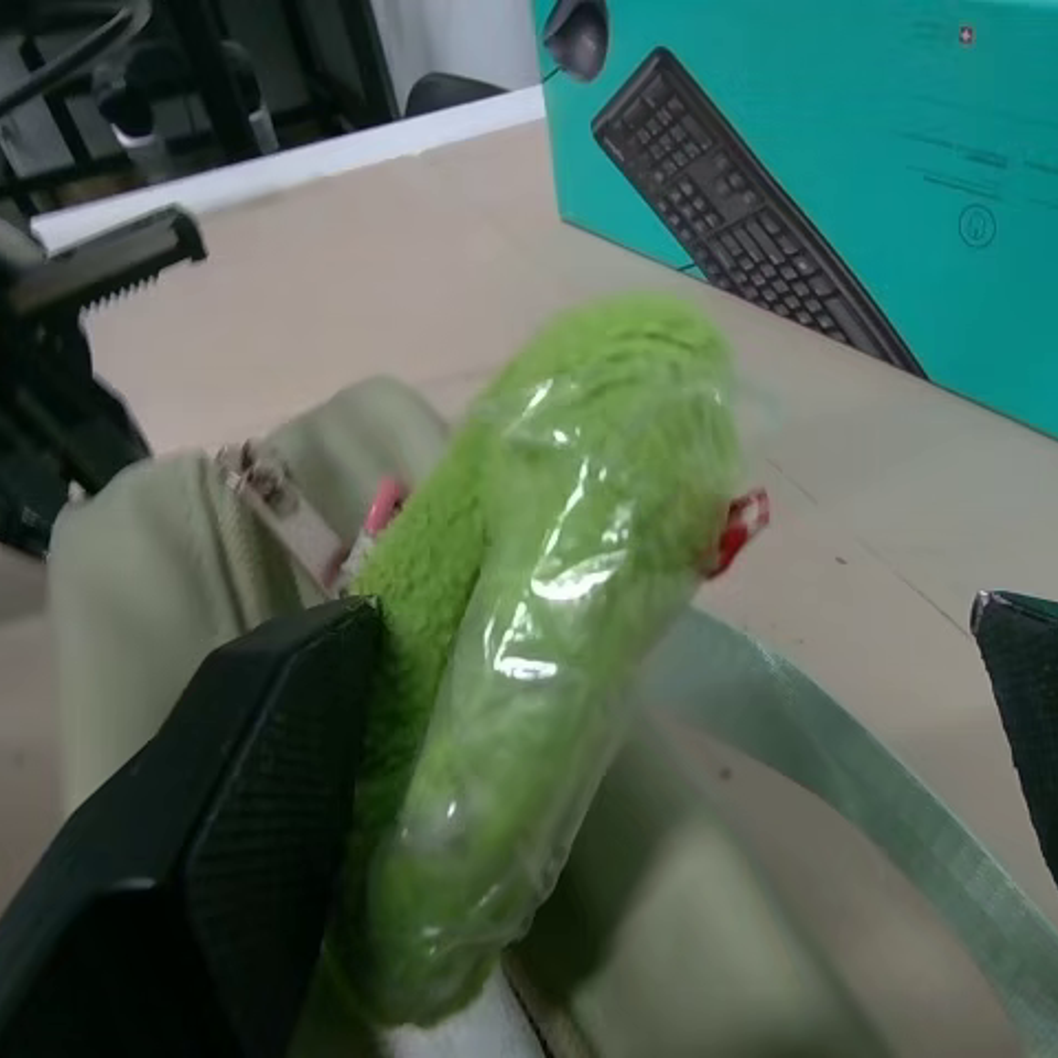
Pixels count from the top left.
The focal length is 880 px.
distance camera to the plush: 8.2cm
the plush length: 7.2cm
